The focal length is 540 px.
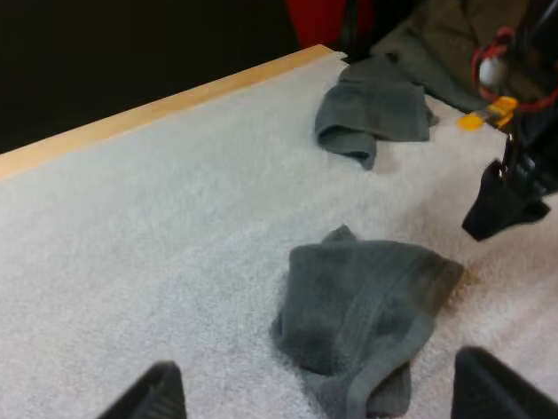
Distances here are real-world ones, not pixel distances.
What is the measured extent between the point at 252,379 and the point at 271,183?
0.250 m

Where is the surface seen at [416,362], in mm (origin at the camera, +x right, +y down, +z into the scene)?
(115, 128, 450)

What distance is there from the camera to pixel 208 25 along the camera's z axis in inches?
32.98

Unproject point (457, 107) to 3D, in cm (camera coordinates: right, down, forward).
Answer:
(25.0, -14.2, 75.8)

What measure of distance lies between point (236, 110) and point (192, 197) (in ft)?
0.602

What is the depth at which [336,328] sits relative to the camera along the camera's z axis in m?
0.441

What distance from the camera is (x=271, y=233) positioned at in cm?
55.9

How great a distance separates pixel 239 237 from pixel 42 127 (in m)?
0.370

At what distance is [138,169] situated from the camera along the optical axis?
63.4 centimetres

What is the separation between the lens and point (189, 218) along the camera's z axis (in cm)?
57.4

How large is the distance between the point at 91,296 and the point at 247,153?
0.258 meters

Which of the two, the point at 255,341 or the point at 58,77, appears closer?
the point at 255,341

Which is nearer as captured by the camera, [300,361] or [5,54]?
[300,361]

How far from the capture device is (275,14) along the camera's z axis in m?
0.905

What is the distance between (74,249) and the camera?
539mm

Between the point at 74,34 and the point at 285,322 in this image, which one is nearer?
the point at 285,322

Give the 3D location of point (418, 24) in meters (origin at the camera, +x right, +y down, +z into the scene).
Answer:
(0.213, -0.283, 0.832)

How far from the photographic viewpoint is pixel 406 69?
0.791 metres

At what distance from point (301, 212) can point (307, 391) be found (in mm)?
211

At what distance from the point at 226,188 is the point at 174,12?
0.331m

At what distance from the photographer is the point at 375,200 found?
0.602 metres
